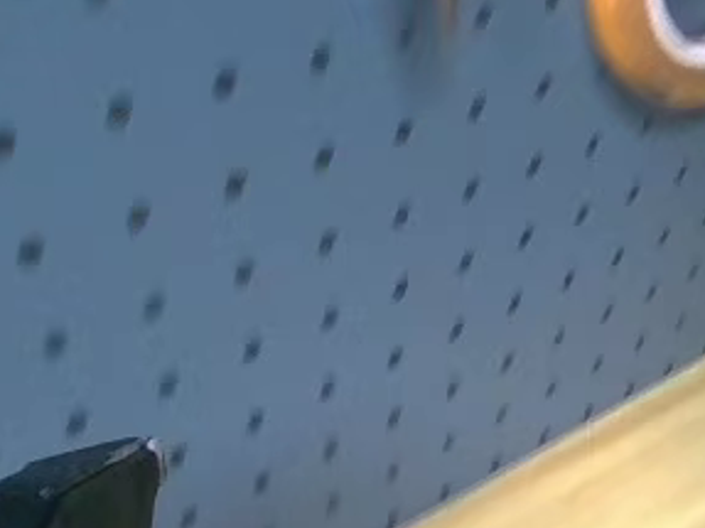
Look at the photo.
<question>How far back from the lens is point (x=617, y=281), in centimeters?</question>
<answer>It's roughly 35.2 centimeters from the lens.</answer>
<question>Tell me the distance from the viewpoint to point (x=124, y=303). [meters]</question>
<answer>It's about 0.240 meters away.</answer>
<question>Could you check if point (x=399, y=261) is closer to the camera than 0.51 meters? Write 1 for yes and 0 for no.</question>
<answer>1</answer>
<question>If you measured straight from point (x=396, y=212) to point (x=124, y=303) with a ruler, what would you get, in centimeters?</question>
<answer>Around 8.2 centimeters.</answer>
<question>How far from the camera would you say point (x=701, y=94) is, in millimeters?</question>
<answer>It's about 309 millimeters away.</answer>
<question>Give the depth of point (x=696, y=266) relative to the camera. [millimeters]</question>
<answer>I'd say 378 millimeters.</answer>
